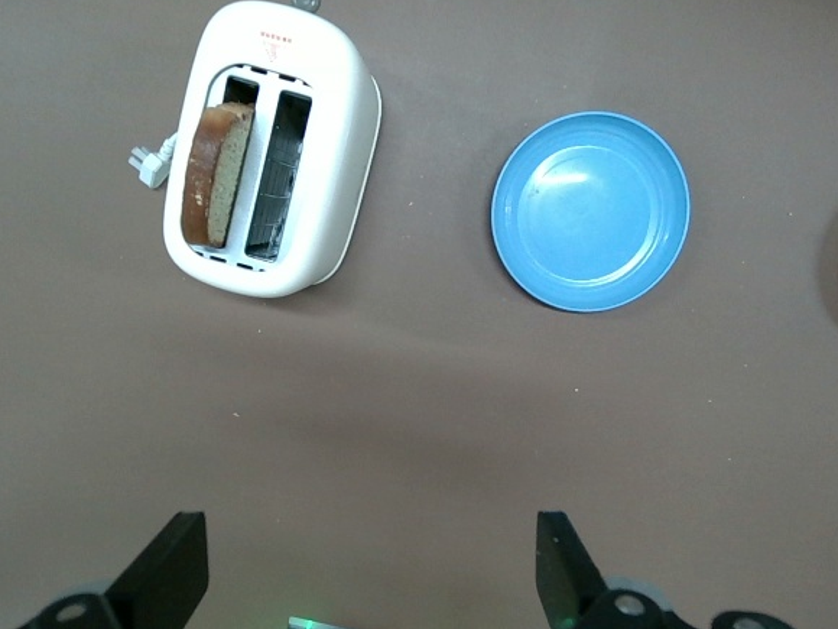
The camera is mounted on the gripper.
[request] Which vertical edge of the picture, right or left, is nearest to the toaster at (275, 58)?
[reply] left
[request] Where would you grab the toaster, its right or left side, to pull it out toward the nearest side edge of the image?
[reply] left
